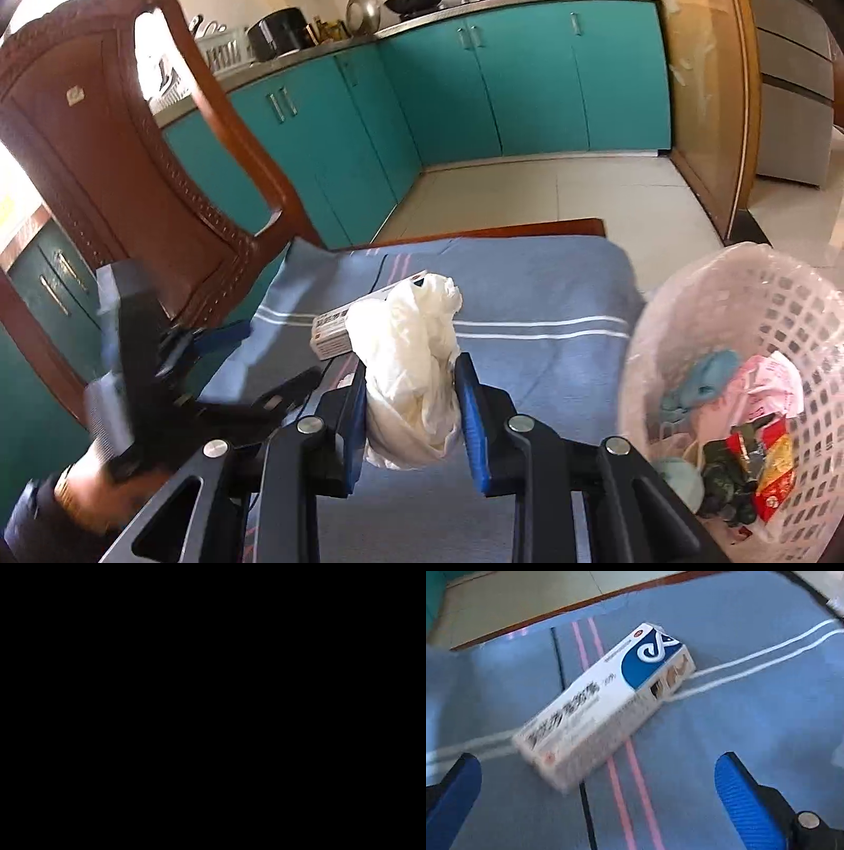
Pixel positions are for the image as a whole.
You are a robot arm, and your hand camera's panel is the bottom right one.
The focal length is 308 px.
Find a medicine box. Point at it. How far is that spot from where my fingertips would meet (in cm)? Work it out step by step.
Where the fingertips would meet: at (597, 754), depth ≈ 13.1 cm
Medicine box: at (605, 700), depth ≈ 21.2 cm
Ahead = object depth - fingertip depth = 21.2 - 13.1 = 8.1 cm
Right of the fingertips ≈ 0.5 cm
Down from the fingertips ≈ -1.6 cm
Distance = sqrt(ahead^2 + right^2 + down^2) = sqrt(8.1^2 + 0.5^2 + (-1.6)^2) = 8.3 cm
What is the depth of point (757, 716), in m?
0.207
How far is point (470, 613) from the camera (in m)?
1.298
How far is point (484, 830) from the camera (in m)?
0.182
